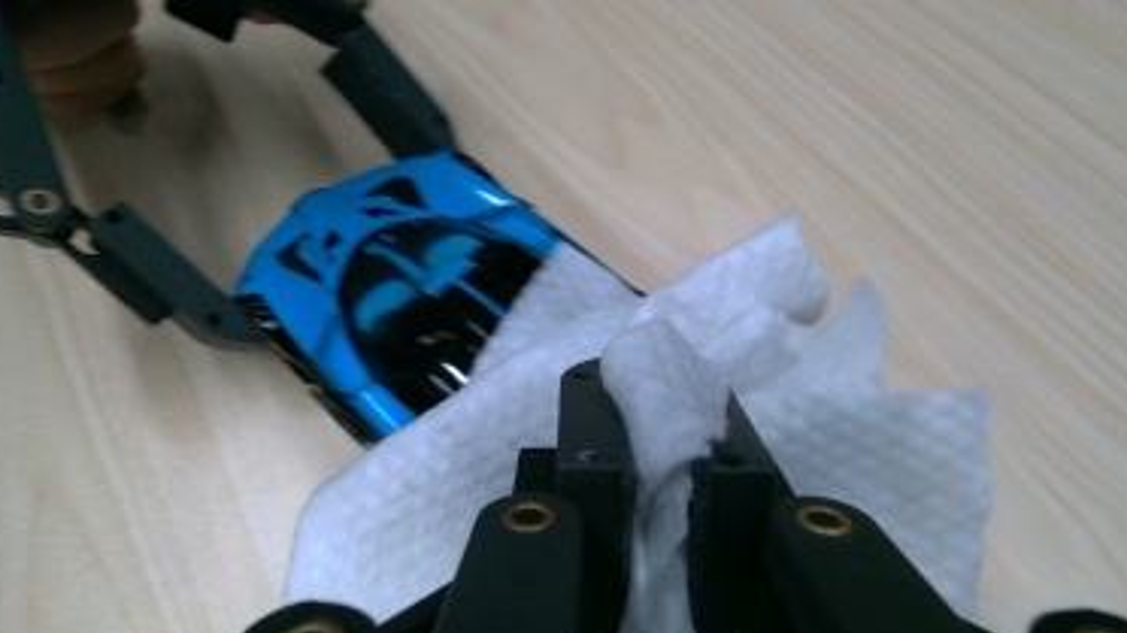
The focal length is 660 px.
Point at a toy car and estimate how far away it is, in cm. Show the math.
Position in the image: (392, 268)
Edges: (301, 374), (491, 183)
Span in the image = sqrt((491 - 301)^2 + (374 - 183)^2) = 269 px
Physical span ≈ 6.4 cm
Depth = focal length * physical span / span in the image = 660 * 6.4 / 269 = 15.7 cm
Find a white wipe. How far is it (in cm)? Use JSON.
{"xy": [877, 449], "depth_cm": 12.3}
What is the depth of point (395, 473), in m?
0.103
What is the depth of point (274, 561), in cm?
13.9
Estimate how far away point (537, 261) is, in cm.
14.2
